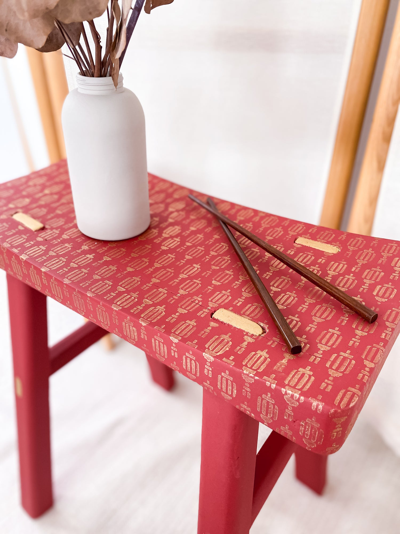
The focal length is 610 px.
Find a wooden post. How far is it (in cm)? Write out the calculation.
Position in the image: (43, 102)
Opposite edges: (33, 48), (55, 161)
Size in pixels = √((55 - 33)² + (161 - 48)²) = 115 px
Real size ≈ 20.9 cm
Distance from the camera = focal length · real size / size in pixels = 610 · 20.9 / 115 = 110.9 cm
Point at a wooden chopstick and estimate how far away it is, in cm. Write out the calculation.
Position in the image: (297, 267)
Opposite edges: (190, 195), (375, 319)
Size in pixels = √((375 - 190)² + (319 - 195)²) = 223 px
Real size ≈ 22.4 cm
Distance from the camera = focal length · real size / size in pixels = 610 · 22.4 / 223 = 61.3 cm
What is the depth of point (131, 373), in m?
1.18
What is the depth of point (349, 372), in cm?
53.7
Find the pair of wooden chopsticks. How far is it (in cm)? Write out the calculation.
Position in the image: (291, 264)
Opposite edges: (188, 196), (372, 321)
Size in pixels = √((372 - 188)² + (321 - 196)²) = 222 px
Real size ≈ 21.9 cm
Distance from the camera = focal length · real size / size in pixels = 610 · 21.9 / 222 = 60.2 cm
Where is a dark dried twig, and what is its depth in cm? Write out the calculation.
Position in the image: (108, 43)
Opposite edges: (104, 75), (112, 0)
Size in pixels = √((112 - 104)² + (75 - 0)²) = 75 px
Real size ≈ 7.6 cm
Distance from the camera = focal length · real size / size in pixels = 610 · 7.6 / 75 = 61.8 cm
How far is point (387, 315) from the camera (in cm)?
59.5
